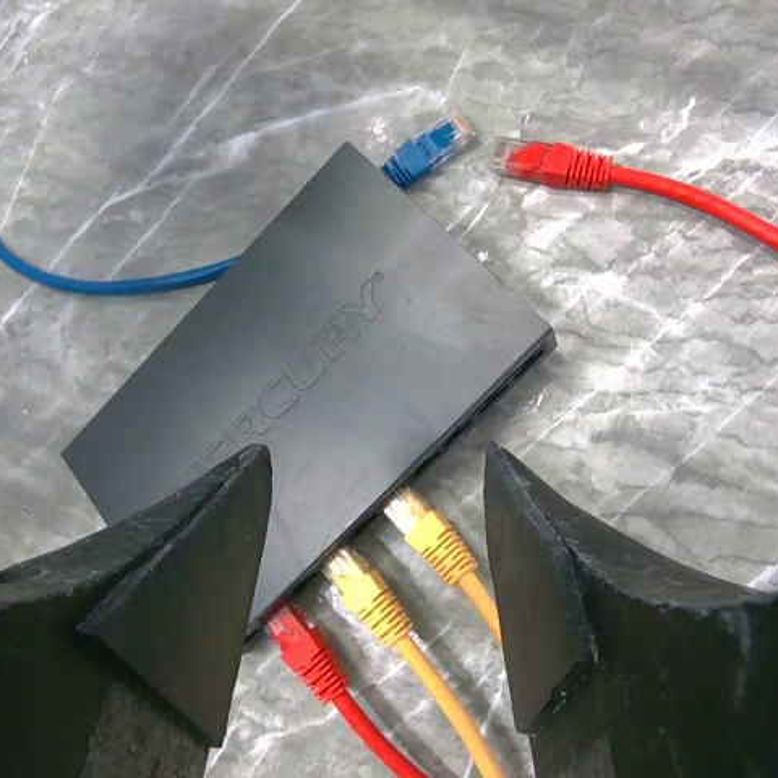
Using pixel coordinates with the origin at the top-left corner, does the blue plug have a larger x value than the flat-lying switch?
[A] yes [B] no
A
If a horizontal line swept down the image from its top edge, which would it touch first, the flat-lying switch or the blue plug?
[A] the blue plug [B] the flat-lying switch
A
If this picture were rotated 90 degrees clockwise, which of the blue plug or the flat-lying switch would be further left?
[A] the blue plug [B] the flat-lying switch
B
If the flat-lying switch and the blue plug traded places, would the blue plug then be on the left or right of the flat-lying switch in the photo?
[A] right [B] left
B
